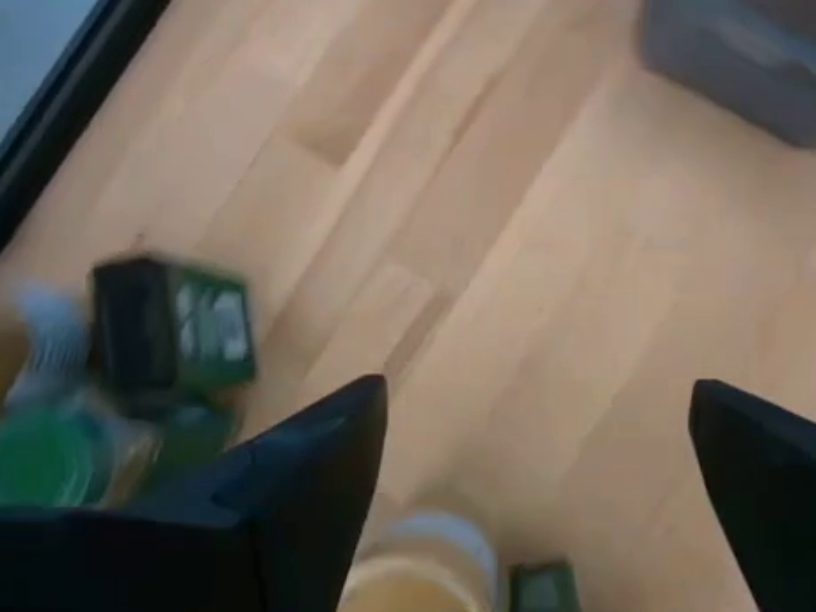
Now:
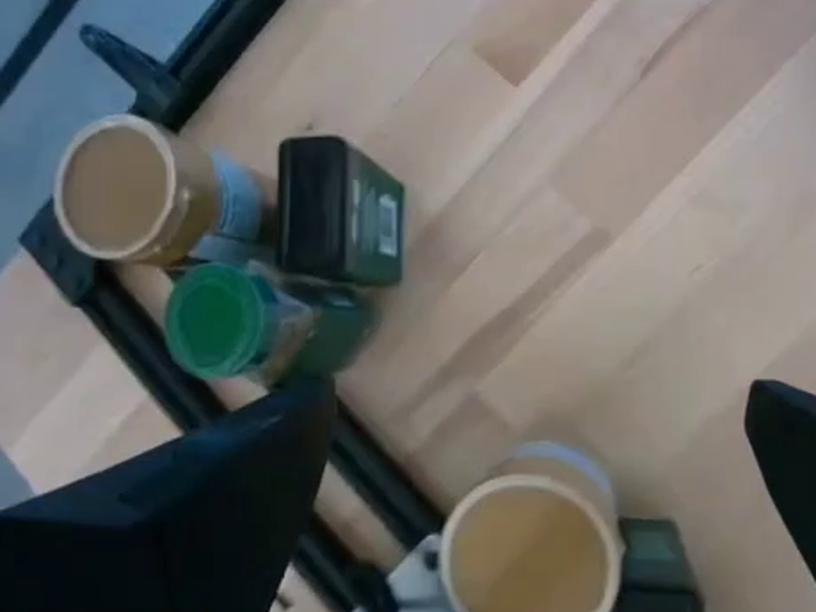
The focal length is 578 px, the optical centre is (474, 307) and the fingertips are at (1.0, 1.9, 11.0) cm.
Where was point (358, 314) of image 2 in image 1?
[216, 418]
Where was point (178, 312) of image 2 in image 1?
out of view
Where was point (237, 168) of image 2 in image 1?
[52, 298]
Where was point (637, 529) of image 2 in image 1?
[529, 575]
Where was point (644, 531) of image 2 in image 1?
[536, 576]
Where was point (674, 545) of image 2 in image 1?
[566, 587]
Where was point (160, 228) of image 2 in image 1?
out of view
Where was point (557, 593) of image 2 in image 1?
out of view
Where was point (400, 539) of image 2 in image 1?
out of view
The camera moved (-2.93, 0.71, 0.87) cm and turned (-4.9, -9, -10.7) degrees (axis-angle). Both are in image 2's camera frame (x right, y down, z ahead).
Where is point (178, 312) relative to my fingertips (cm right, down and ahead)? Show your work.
In image 1: out of view, so can't triangulate
Depth ≈ 22.8 cm
Right of the camera = (x - centre x) * depth / focal length = (178 - 474) * 22.8 / 578 = -11.7 cm
Down from the camera = (y - centre y) * depth / focal length = (312 - 307) * 22.8 / 578 = 0.2 cm
From the fingertips = (right, down, depth) - fingertips = (-11.7, 0.2, 22.8) - (1.0, 1.9, 11.0) = (-12.7, -1.7, 11.8) cm
Between the fingers? no
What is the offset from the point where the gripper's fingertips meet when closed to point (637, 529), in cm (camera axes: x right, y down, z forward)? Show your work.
In image 1: (529, 575)
Lens distortion: small
Corrected for the turn = (529, 575) rotated by (4.9, 9, 10.7) degrees = (572, 536)
Shift in x = 572 - 637 = -65 px
Pixels from centre = 572 - 474 = 98 px
Depth = (focal length * move right - pixels from centre * move ahead) / shift = (578 * (-2.93) - 98 * 0.87) / (-65) = (-1693.54 - 85.26) / (-65) = -1778.8 / (-65) = 27.4 cm
Right of the camera = (x - centre x) * depth / focal length = (637 - 474) * 27.4 / 578 = 7.7 cm
Down from the camera = (y - centre y) * depth / focal length = (529 - 307) * 27.4 / 578 = 10.5 cm
From the fingertips = (right, down, depth) - fingertips = (7.7, 10.5, 27.4) - (1.0, 1.9, 11.0) = (6.7, 8.6, 16.4) cm
Between the fingers? no
